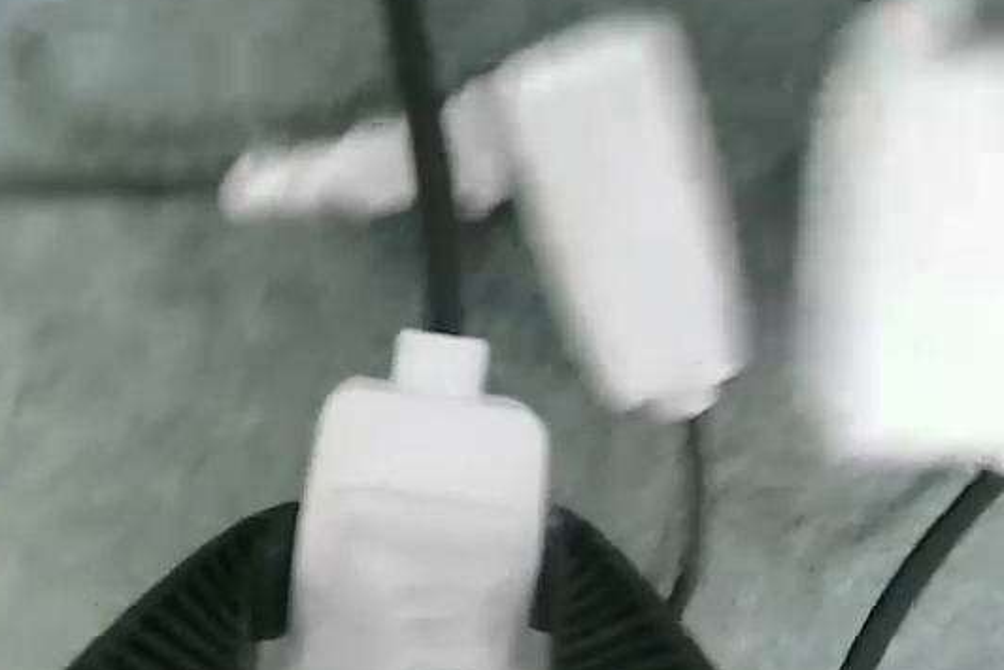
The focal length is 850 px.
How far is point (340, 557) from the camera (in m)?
0.109
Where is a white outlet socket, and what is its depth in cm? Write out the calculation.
Location: (410, 567)
Edge pixels: (295, 551), (540, 564)
Span in the image = √((540 − 295)² + (564 − 551)²) = 245 px
Real span ≈ 3.2 cm
Distance = focal length × real span ÷ span in the image = 850 × 3.2 ÷ 245 = 11.1 cm
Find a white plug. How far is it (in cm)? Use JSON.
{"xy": [336, 172], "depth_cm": 12.4}
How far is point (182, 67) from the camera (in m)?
0.130
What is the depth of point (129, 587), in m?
0.173
